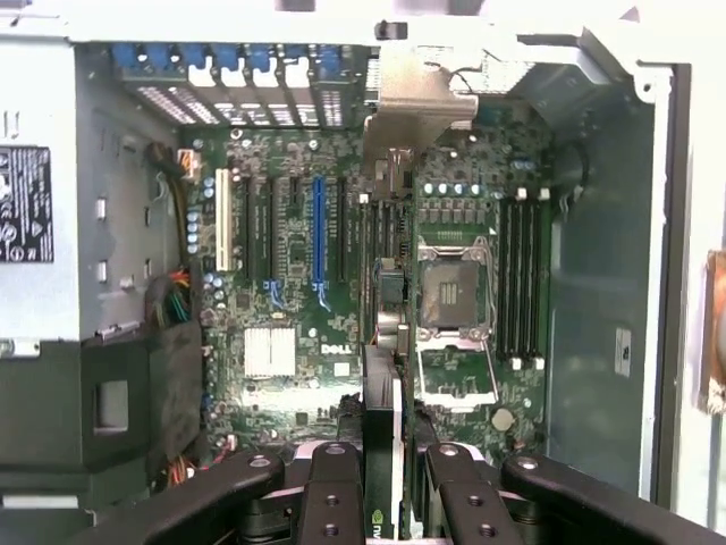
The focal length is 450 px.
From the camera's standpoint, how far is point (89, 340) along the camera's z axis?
25.7 centimetres

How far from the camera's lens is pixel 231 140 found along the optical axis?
0.388 m

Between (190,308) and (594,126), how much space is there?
34.5 centimetres

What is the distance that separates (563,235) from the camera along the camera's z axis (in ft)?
1.259

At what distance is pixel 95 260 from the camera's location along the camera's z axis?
10.43 inches

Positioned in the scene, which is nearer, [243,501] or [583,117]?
[243,501]

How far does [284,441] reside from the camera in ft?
1.319

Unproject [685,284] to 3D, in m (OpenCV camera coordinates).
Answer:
(0.183, 0.004, 0.250)

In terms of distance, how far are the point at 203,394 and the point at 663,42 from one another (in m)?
0.417

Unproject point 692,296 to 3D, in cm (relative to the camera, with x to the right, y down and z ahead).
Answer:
(18.8, 1.1, 25.1)

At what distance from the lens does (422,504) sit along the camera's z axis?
0.351ft

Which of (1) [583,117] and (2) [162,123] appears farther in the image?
(2) [162,123]

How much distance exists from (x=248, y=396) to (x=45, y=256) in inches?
8.18

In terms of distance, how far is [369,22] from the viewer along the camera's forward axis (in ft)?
0.785

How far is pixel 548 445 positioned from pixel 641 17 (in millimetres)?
334

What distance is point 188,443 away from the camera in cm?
35.7

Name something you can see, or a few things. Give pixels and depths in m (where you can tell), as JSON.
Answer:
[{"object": "motherboard", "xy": [284, 352], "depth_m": 0.390}, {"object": "gpu", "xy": [386, 340]}]

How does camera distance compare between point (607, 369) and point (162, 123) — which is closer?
point (607, 369)
